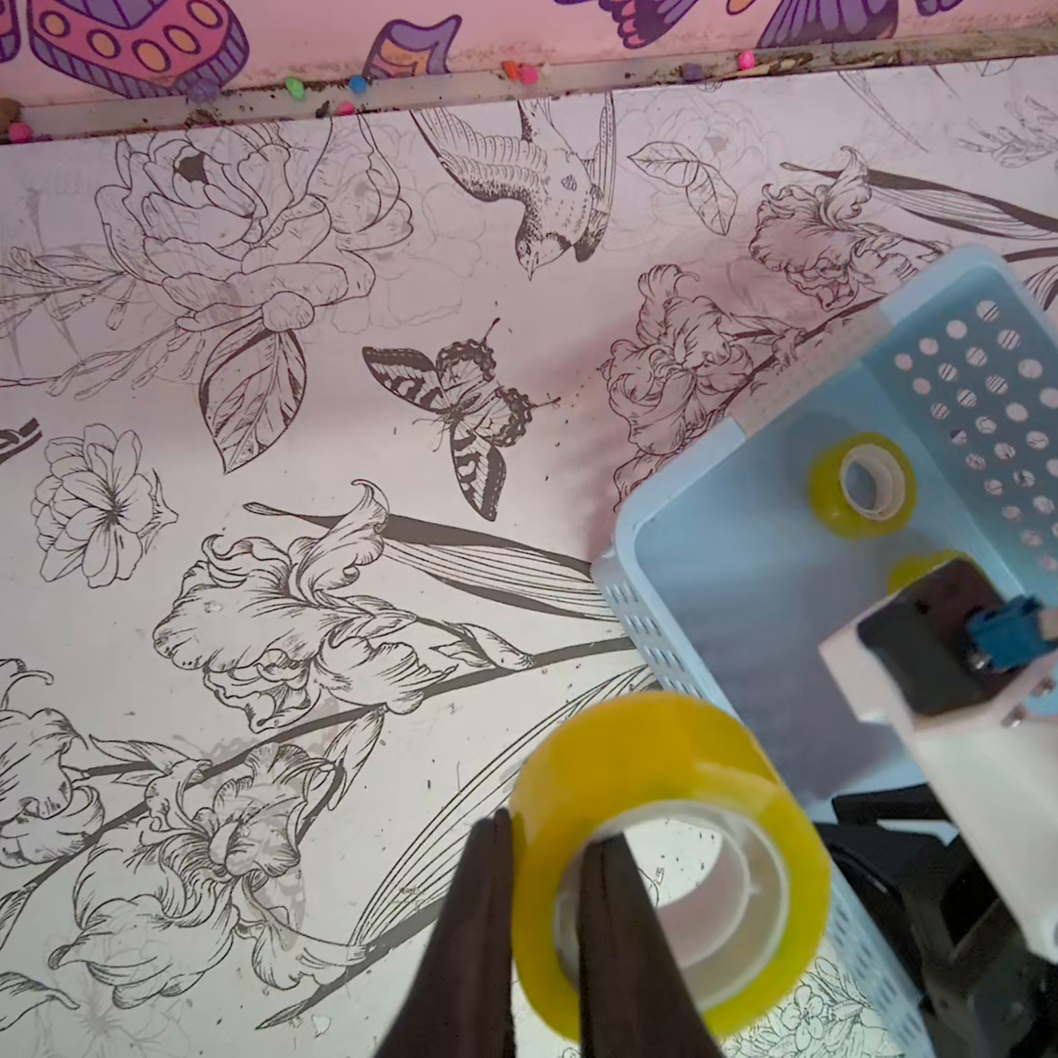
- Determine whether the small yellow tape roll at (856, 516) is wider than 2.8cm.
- yes
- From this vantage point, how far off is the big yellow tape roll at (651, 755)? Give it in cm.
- Close to 8.5cm.
